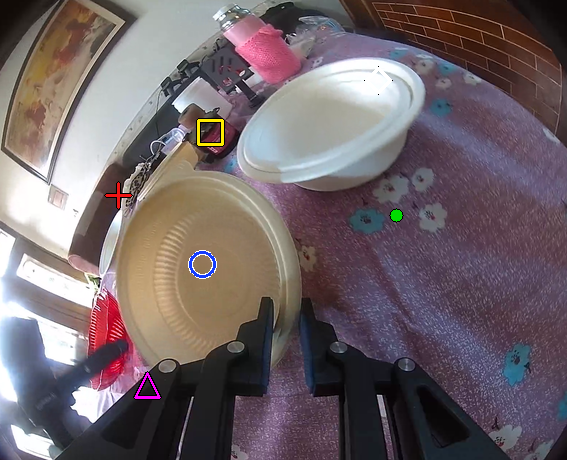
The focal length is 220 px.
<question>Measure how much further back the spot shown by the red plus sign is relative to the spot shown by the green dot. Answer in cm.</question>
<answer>133.7 cm.</answer>
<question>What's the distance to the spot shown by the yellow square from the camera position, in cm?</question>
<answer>27.4 cm.</answer>
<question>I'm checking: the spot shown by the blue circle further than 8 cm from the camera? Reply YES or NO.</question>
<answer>YES.</answer>
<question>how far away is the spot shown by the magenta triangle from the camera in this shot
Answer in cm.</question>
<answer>4.9 cm.</answer>
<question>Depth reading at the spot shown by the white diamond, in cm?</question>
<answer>13.8 cm.</answer>
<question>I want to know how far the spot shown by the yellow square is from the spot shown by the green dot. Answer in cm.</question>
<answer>25.7 cm.</answer>
